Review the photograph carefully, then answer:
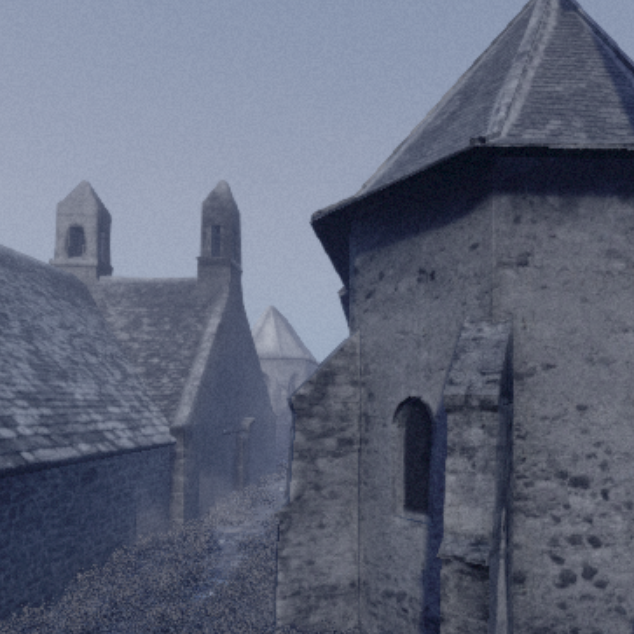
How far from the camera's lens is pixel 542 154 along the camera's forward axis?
24.3ft

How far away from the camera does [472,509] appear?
6.19 m

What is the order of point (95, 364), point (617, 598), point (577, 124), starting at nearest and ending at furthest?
point (617, 598)
point (577, 124)
point (95, 364)

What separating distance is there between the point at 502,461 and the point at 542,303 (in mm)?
2309

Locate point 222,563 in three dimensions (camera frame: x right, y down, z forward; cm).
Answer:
(-224, 603, 1356)

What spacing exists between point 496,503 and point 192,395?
13.6m

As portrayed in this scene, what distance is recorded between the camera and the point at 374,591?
8.81m

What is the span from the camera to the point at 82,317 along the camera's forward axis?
20.8m

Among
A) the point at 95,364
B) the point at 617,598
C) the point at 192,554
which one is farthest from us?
the point at 95,364

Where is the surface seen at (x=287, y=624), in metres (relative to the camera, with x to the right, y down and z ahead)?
(-0.45, 4.78, 8.36)

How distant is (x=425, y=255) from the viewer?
340 inches

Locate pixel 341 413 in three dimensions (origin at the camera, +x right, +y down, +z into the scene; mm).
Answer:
(455, 1653, 9457)

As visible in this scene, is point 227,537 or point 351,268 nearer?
point 351,268

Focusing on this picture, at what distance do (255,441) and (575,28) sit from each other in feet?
70.3

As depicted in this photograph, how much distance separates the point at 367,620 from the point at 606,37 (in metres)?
10.5

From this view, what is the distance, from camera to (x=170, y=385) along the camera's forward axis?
19.3 metres

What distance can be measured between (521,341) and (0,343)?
466 inches

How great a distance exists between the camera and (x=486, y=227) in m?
7.64

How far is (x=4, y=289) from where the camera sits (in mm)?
17445

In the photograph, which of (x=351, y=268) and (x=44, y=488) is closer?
(x=351, y=268)

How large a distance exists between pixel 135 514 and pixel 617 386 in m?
12.2

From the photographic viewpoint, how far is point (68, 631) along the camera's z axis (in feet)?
30.0

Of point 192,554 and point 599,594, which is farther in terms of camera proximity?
point 192,554
